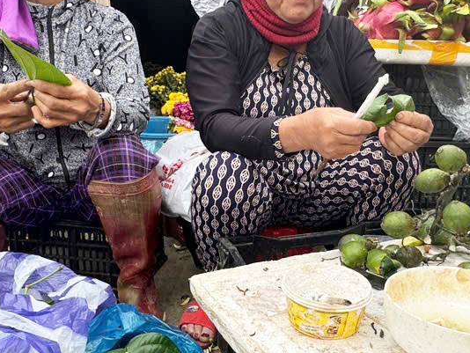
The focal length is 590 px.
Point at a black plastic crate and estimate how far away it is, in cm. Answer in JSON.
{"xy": [74, 248], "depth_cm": 146.0}
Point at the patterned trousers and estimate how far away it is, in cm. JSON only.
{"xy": [25, 187], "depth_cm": 132.9}
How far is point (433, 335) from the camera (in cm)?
65.9
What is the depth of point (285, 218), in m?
1.398
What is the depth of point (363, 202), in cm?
132.3
